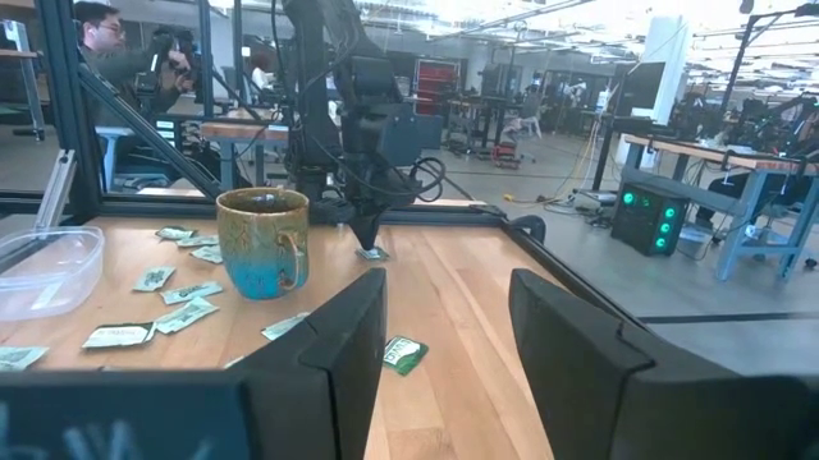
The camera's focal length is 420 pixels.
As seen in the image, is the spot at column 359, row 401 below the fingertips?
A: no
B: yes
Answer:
B
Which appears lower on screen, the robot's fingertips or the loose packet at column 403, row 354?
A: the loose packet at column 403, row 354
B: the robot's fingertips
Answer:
A
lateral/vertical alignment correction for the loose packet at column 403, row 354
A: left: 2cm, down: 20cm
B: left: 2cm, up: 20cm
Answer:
A
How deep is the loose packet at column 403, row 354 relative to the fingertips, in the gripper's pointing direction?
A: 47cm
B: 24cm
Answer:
B
